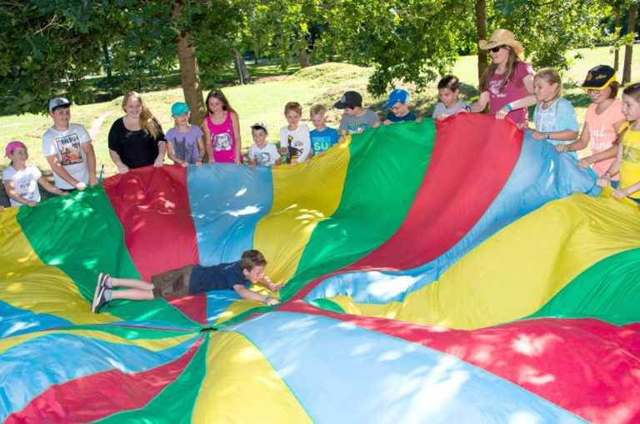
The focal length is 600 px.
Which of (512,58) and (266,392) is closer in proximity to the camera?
(266,392)

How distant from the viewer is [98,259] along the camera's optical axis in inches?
192

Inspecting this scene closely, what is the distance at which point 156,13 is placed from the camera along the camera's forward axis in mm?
5973

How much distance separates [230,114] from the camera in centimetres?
571

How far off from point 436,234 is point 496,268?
0.81m

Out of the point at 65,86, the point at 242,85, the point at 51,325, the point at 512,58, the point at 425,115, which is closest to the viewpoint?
the point at 51,325

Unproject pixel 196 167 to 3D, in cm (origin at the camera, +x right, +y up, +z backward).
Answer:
(-117, 42, -564)

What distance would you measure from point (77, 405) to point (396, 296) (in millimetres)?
2038

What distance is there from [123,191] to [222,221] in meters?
0.95

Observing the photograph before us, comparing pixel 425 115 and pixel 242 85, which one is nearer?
pixel 425 115

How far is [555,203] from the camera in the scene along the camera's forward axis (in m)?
3.78

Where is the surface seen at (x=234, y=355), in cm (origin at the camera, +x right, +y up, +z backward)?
(-41, -68, -284)

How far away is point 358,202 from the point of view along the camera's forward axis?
5.17 meters

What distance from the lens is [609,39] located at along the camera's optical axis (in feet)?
37.2

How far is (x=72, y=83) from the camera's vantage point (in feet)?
22.5

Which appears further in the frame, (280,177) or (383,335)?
(280,177)

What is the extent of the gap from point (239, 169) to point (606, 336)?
3758 mm

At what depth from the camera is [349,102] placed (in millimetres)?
5641

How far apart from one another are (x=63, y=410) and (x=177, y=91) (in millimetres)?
17675

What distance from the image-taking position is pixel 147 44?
241 inches

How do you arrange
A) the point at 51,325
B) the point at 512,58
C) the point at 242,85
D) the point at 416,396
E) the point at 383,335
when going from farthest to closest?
the point at 242,85 > the point at 512,58 > the point at 51,325 > the point at 383,335 > the point at 416,396

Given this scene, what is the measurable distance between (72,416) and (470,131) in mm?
3500

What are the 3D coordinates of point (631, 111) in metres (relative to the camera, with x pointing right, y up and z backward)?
(1.91, 0.62, -3.65)
